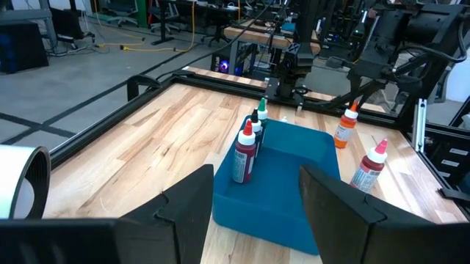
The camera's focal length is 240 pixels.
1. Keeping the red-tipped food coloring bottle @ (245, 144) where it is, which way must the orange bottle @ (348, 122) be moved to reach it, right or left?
left
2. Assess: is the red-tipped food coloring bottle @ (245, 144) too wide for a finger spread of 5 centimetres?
No.
